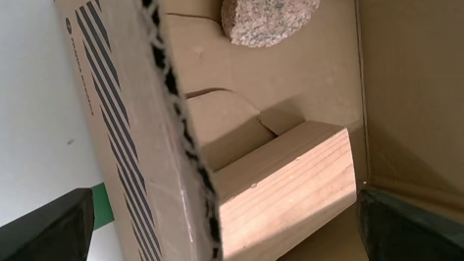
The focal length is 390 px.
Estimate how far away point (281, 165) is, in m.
0.238
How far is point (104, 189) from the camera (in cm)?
22.4
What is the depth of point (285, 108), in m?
0.283
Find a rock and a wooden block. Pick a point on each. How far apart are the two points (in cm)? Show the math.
Rock: at (266, 6), depth ≈ 23.8 cm
Wooden block: at (292, 184), depth ≈ 24.3 cm
Offset across the image ≈ 11.1 cm
Depth offset = 24.3 - 23.8 = 0.5 cm
Straight-line distance = √(offset across the image² + depth offset²) = √(11.1² + 0.5²) = 11.1 cm
